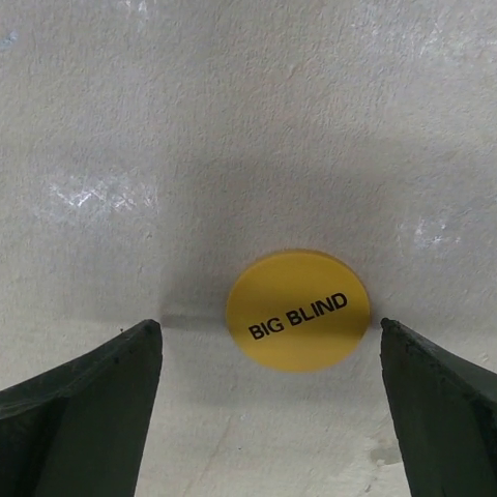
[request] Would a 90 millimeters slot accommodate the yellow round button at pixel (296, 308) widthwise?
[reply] yes
